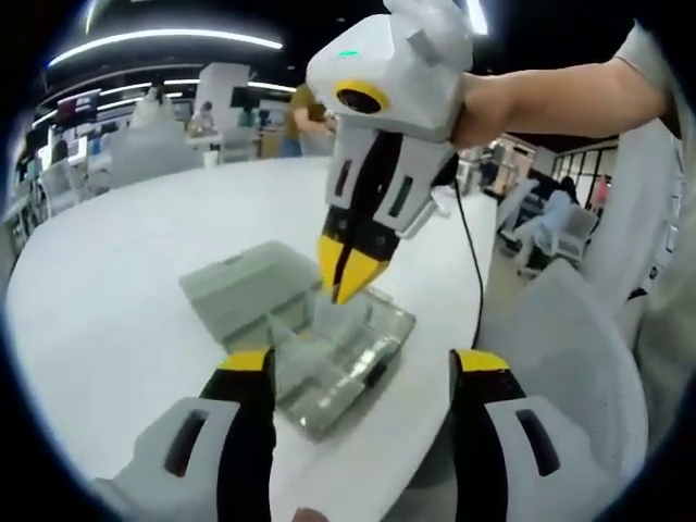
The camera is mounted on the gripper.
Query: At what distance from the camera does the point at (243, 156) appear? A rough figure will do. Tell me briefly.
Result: The range from the camera to the point at (243, 156) is 101 inches.
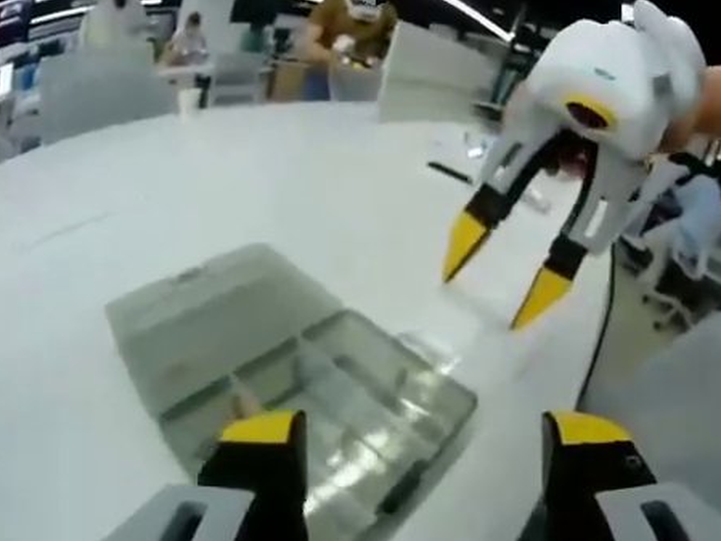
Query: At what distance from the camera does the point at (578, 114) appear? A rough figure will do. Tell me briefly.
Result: The range from the camera to the point at (578, 114) is 5 inches.
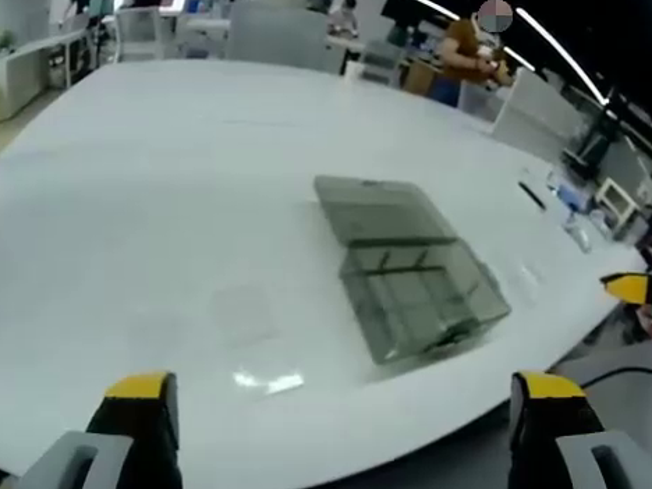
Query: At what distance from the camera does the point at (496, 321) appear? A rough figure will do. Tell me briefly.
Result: The range from the camera to the point at (496, 321) is 10 inches.
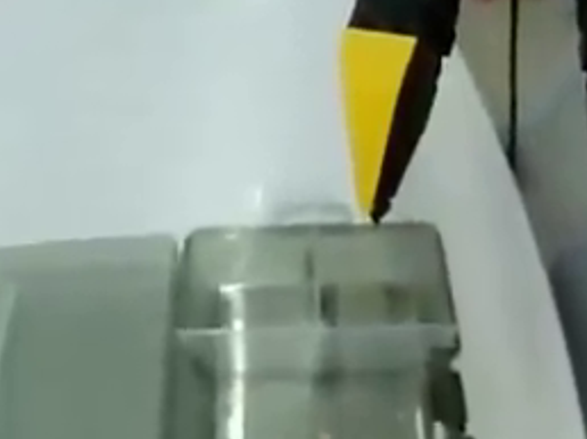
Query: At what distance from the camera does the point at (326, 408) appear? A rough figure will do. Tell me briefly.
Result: The range from the camera to the point at (326, 408) is 8 inches.
